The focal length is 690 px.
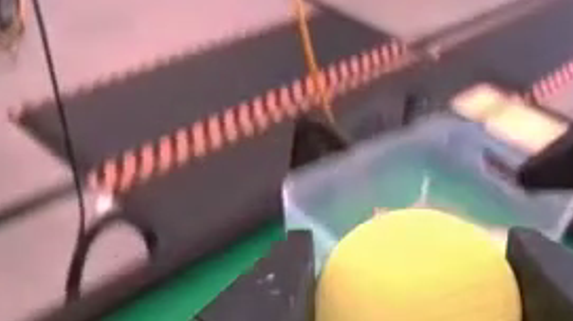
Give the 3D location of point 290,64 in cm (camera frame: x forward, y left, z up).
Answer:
(267.3, -2.3, 37.5)

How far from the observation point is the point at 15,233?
5.905ft

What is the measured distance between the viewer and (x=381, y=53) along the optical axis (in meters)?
2.803

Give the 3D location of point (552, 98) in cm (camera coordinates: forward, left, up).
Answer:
(259.2, -104.3, 24.4)

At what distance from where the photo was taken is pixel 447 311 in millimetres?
89

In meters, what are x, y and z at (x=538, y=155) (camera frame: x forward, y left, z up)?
(0.269, -0.102, 0.002)

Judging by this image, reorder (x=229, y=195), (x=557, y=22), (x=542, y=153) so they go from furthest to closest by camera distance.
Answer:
(x=557, y=22), (x=229, y=195), (x=542, y=153)

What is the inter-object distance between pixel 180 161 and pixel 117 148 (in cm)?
20.7

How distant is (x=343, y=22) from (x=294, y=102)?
2.526ft

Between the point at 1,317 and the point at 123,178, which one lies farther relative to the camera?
the point at 123,178

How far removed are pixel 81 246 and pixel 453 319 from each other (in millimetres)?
1354

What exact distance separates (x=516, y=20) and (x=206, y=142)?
181.4 centimetres

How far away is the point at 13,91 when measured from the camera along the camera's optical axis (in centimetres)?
237.7

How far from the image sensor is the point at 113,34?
2775 millimetres

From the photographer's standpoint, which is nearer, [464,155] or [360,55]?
[464,155]

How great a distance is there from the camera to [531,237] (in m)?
0.099

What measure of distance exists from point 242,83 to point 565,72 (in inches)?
53.69

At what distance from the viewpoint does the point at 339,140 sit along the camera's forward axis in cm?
62.1

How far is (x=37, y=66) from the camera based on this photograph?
2530 millimetres

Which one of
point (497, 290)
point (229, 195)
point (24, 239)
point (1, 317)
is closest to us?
point (497, 290)

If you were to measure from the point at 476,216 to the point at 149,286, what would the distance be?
0.276 m

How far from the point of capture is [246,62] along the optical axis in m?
2.664

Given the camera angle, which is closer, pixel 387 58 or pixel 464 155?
pixel 464 155
